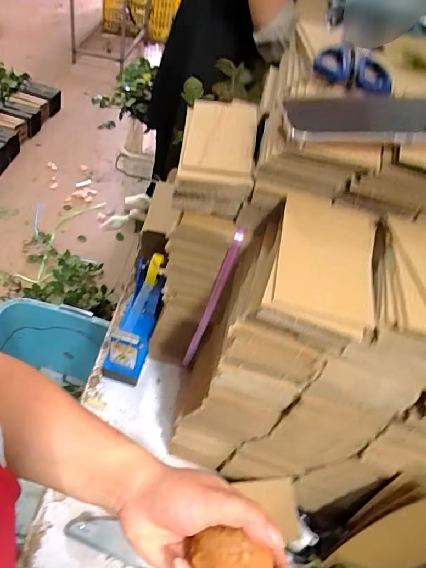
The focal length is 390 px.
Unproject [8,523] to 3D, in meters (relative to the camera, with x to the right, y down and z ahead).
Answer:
(-0.125, 0.147, 0.210)

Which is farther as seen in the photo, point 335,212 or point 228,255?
point 228,255

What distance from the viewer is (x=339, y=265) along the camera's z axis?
0.389 m

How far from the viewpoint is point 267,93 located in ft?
1.965

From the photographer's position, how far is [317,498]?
524 millimetres

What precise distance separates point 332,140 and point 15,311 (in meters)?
1.162

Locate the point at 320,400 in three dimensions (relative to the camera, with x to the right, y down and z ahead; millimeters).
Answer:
(96, 112, 391)

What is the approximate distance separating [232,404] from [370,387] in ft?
0.435

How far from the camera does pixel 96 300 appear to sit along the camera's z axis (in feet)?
5.747

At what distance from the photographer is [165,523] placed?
0.861 ft

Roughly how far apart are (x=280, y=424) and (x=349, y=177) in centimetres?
25.3

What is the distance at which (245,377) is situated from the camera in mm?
394

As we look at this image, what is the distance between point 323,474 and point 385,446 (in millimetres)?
94

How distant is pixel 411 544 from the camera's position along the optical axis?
1.500 ft

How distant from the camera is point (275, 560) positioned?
25.7 centimetres

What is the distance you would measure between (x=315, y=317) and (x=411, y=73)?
0.453 metres

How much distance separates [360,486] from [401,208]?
0.306 meters

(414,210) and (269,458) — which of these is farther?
(269,458)

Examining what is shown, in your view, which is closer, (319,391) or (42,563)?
(319,391)

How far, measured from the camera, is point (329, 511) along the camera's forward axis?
534 millimetres

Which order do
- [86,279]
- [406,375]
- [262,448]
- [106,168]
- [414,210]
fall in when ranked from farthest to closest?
[106,168], [86,279], [262,448], [414,210], [406,375]

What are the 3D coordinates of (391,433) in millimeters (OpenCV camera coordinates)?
(163, 145, 406)

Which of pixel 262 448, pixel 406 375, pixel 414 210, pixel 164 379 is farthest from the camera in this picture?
pixel 164 379
